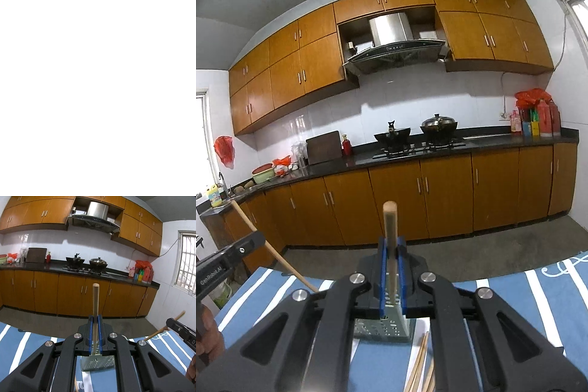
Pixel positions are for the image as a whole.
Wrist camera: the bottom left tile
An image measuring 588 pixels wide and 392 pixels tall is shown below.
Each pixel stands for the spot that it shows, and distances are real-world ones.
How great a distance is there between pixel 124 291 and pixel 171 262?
1228 millimetres

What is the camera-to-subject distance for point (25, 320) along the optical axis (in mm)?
1047

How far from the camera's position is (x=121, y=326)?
154.4 centimetres

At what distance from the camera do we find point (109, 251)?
5.789 ft

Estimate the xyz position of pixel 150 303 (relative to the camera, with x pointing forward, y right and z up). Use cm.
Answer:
(185.4, 119.8, -22.2)

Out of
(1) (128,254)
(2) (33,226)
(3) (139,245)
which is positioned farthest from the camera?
(1) (128,254)

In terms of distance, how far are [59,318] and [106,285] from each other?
92.2cm

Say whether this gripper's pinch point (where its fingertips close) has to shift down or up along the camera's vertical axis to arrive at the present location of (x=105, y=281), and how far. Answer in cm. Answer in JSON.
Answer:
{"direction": "up", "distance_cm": 21.8}

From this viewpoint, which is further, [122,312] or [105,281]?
[122,312]

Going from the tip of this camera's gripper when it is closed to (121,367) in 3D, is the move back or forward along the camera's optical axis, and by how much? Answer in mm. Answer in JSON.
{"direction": "back", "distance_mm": 88}

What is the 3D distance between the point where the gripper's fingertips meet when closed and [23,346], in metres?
0.359

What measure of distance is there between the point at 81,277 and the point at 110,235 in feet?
3.786

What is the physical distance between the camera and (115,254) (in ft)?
5.957

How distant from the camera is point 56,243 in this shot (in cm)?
144.5

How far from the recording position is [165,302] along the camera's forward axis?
153.0 cm

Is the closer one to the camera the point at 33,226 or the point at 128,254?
the point at 33,226

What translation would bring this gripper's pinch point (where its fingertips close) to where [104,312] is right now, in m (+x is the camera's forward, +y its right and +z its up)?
(1.477, 0.127, -0.291)

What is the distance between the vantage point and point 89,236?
1.556m

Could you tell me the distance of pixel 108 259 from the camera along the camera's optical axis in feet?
5.988

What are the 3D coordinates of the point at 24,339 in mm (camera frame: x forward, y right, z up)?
(271, -313, -195)

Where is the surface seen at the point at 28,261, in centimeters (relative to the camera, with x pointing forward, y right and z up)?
(133.3, -133.7, 63.6)

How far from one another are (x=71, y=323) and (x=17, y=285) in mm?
1077

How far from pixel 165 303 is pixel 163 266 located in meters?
0.797

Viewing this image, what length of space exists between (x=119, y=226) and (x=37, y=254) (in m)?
1.600

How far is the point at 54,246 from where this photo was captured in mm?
1459

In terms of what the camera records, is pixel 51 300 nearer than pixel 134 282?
Yes

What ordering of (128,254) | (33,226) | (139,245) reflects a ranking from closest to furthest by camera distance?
(33,226) → (139,245) → (128,254)
